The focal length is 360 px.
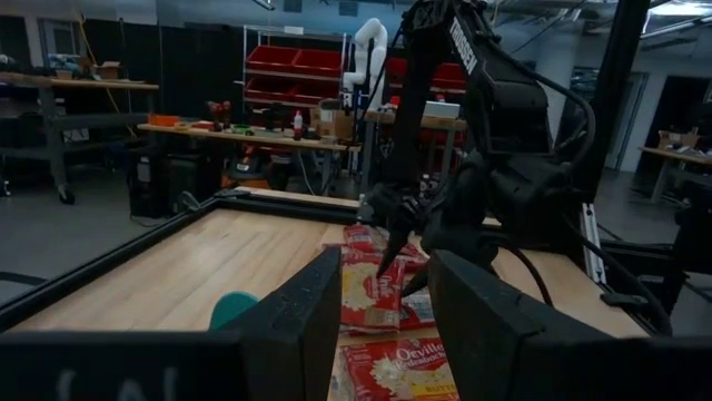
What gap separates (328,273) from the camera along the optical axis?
0.09m

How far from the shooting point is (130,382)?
0.04m

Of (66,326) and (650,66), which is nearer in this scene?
(66,326)

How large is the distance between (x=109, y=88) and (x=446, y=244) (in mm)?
3992

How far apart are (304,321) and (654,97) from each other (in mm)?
6303

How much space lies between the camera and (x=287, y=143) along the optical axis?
2721mm

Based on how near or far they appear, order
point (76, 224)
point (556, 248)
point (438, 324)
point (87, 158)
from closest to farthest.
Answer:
point (438, 324), point (556, 248), point (76, 224), point (87, 158)

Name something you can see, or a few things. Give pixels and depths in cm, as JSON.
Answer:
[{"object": "bags", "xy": [373, 294], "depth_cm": 42.8}]

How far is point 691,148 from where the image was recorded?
405.3cm

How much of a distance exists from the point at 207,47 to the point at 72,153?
1.64 metres

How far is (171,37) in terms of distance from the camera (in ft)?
12.42

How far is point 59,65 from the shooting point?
10.964 feet

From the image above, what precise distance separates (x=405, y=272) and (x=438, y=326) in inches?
16.87

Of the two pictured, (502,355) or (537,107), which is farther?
(537,107)

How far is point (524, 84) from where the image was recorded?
37.5 centimetres

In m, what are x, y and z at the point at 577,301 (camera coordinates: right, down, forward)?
(0.325, 0.144, 0.529)

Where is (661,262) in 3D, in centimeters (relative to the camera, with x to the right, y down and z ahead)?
(55.7, 10.8, 65.4)

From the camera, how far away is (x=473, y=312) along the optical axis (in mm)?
74
